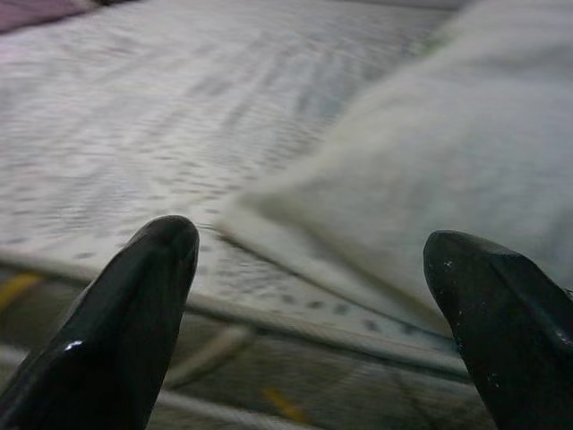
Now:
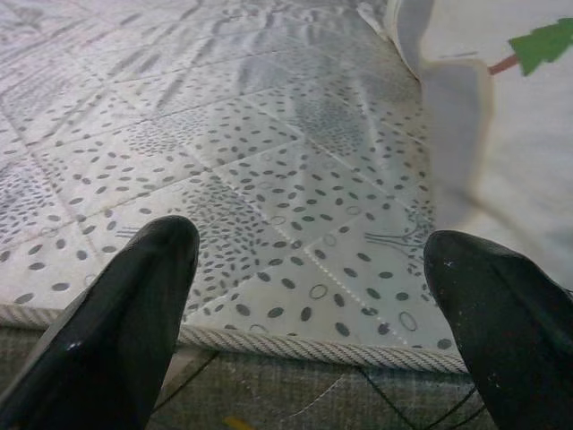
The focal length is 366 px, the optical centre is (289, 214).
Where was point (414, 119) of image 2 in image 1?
hidden
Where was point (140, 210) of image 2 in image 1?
[206, 210]
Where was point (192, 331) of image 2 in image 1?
[246, 310]
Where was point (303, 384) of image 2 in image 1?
[333, 367]
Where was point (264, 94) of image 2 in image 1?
[318, 122]
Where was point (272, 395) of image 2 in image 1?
[306, 373]
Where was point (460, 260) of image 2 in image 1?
on the gripper
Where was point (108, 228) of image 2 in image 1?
hidden
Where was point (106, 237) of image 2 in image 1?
hidden
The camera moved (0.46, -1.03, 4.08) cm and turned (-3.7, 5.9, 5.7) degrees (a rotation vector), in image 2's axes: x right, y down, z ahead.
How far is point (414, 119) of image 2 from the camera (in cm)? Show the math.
In image 1: hidden, so can't triangulate
Depth by eye ≈ 38.1 cm
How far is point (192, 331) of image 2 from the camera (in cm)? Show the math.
In image 1: (246, 310)
Lens distortion: small
Without the rotation = (246, 310) rotated by (3.7, -5.9, -5.7) degrees = (217, 292)
Disparity in y = 292 - 331 = -39 px
Pixels from centre = 292 - 214 = 78 px
Depth = (focal length · move down - pixels from centre · move ahead) / disparity = (366 · (-1.03) - 78 · 4.08) / (-39) = (-376.98 - 318.24) / (-39) = -695.22 / (-39) = 17.8 cm
